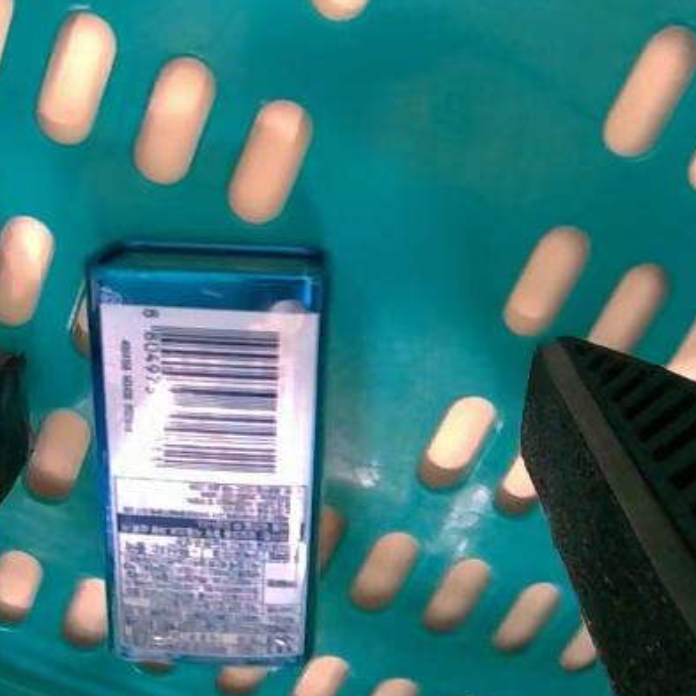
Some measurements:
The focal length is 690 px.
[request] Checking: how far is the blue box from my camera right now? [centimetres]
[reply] approx. 11.9 cm
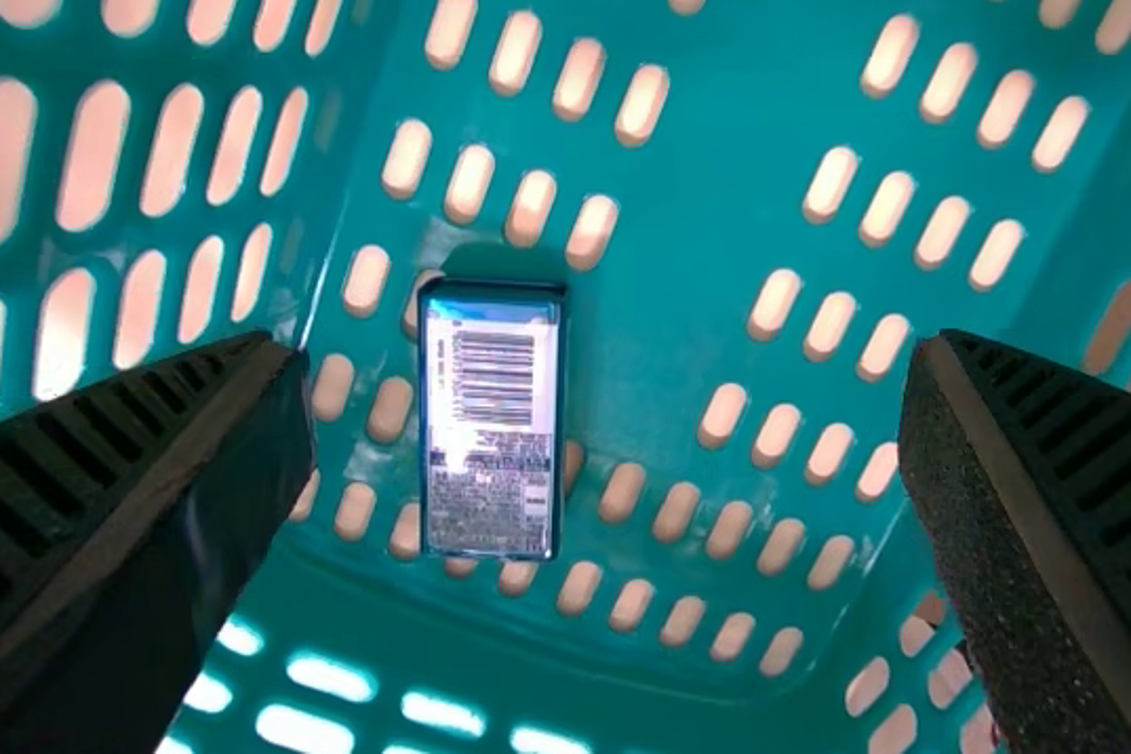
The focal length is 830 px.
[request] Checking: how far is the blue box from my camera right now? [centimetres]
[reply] approx. 21.9 cm
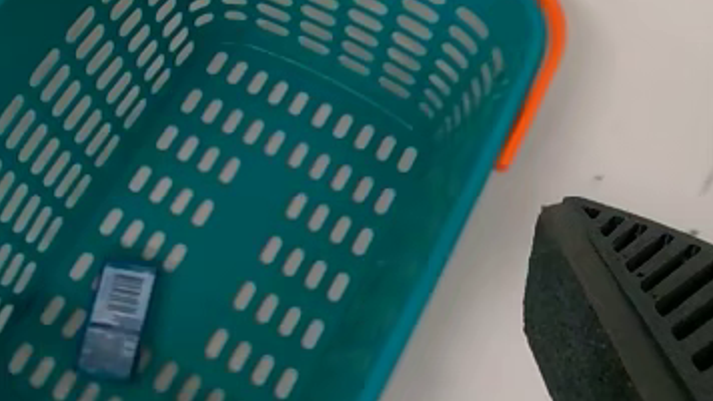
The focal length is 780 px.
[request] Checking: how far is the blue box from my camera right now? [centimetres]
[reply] approx. 51.1 cm
